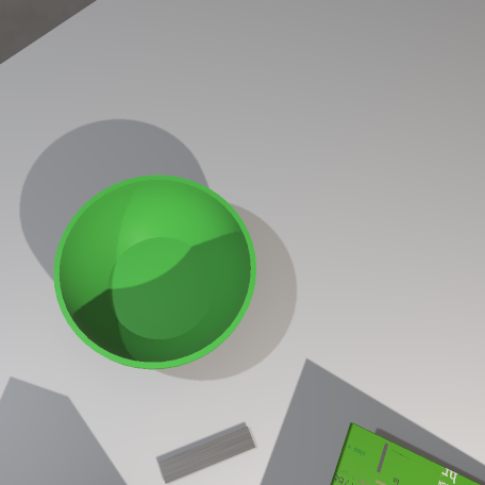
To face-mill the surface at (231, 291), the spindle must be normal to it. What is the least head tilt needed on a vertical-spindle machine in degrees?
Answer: 59
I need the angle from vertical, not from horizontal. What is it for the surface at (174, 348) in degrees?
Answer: 35
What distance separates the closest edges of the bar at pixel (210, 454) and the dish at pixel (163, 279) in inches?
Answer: 2.4
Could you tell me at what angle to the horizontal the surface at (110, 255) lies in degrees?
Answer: 49
